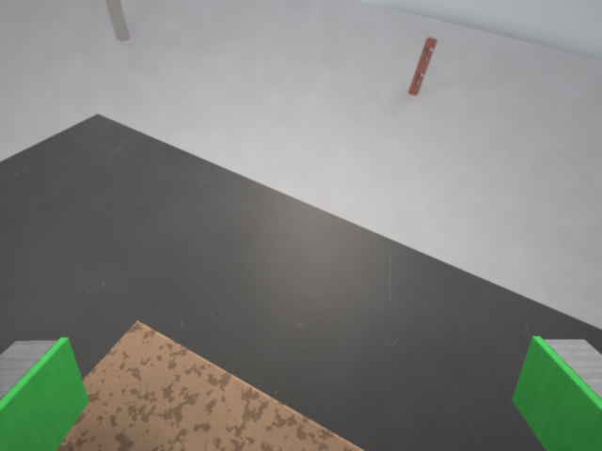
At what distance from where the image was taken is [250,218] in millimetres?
198

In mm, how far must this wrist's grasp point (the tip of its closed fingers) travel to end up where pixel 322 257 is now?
106

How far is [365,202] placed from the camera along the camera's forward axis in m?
1.552

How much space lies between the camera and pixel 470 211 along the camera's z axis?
5.174 ft

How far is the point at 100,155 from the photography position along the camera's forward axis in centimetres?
22.4

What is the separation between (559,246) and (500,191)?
1.230 feet

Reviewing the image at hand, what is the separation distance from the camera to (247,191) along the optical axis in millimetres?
214

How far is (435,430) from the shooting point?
0.131 meters

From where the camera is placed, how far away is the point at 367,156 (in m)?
1.803

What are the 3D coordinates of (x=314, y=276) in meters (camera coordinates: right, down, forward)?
(0.007, 0.027, 0.174)

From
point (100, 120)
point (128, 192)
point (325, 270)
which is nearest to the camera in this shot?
point (325, 270)

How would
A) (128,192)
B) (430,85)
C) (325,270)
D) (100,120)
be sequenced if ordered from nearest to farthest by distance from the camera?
(325,270)
(128,192)
(100,120)
(430,85)

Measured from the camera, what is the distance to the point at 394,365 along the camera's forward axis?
0.481 feet

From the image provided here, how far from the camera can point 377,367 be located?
0.145 m

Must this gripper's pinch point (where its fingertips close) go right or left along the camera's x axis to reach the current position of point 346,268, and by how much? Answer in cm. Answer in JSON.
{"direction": "right", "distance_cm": 2.5}

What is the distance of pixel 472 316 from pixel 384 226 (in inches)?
51.97

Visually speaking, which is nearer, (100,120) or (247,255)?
(247,255)

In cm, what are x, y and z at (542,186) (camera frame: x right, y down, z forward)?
(128.3, -20.8, 176.7)

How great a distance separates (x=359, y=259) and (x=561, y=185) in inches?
83.49

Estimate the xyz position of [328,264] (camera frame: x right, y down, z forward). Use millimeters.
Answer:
(15, 21, 180)

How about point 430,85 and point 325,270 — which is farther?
point 430,85

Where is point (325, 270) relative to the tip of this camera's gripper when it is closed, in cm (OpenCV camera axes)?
(1.3, -1.0, 9.9)

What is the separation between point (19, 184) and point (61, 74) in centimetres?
249.3

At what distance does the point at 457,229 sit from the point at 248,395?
61.68 inches

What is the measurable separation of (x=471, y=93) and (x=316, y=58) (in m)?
1.207

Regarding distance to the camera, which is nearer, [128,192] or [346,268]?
[346,268]
